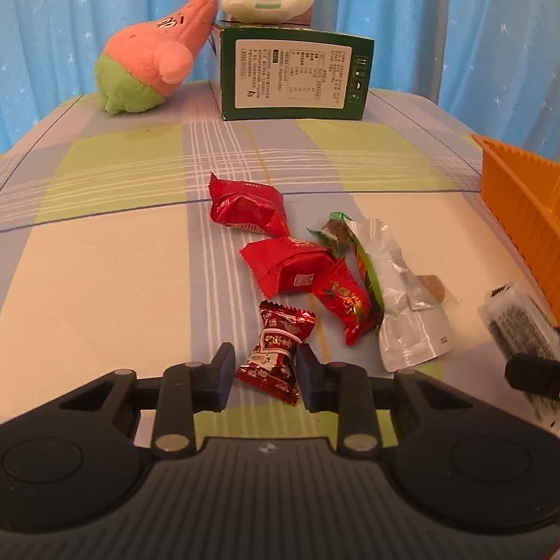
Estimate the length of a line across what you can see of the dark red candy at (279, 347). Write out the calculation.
True span ≈ 4.6 cm
Endpoints: (264, 392), (294, 307)
Span in the image = √((294 - 264)² + (392 - 307)²) = 90 px
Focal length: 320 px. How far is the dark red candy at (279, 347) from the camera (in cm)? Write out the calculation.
Depth = focal length · true span / span in the image = 320 · 4.6 / 90 = 16.4 cm
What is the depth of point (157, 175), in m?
0.285
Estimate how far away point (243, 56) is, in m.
0.323
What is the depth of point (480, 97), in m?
0.611
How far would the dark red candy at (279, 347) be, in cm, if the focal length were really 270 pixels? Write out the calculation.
Depth = focal length · true span / span in the image = 270 · 4.6 / 90 = 13.8 cm
